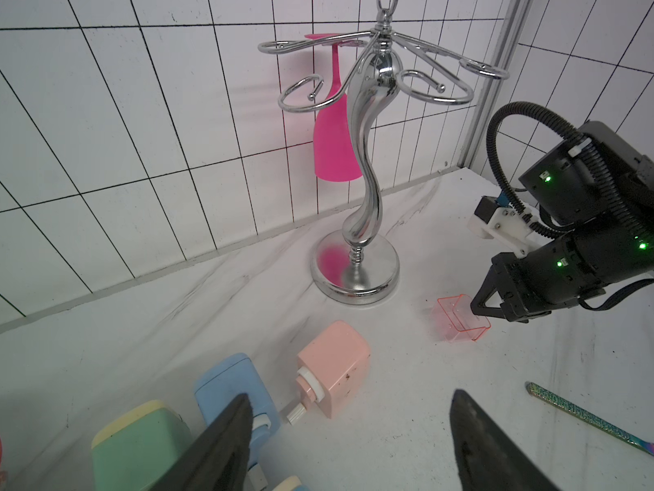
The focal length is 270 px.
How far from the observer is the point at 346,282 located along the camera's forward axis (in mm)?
408

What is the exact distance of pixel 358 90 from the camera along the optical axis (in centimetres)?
28.6

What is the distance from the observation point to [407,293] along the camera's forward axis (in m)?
0.42

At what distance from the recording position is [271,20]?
36.2 centimetres

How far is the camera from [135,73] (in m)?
0.32

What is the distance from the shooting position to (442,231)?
0.53 m

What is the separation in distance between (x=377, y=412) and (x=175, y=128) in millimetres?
412

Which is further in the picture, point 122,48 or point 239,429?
point 122,48

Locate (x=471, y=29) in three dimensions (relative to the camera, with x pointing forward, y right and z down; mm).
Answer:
(538, 289, -405)

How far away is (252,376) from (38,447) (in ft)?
0.75

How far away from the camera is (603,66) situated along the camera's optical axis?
46.6 cm

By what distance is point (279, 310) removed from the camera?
0.40 m

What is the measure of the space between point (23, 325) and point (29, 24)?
342 mm

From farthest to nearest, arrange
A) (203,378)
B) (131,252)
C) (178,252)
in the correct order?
(178,252), (131,252), (203,378)

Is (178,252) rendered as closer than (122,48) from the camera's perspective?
No

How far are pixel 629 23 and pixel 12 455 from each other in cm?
96.4

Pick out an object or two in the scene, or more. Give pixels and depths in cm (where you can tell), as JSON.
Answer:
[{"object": "pink pencil sharpener", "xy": [336, 365], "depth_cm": 26.3}, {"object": "worktop", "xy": [400, 425], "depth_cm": 29.7}, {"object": "chrome glass stand", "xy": [355, 271]}]

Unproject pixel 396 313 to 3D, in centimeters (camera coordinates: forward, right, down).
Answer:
(39.6, 10.2, 9.3)
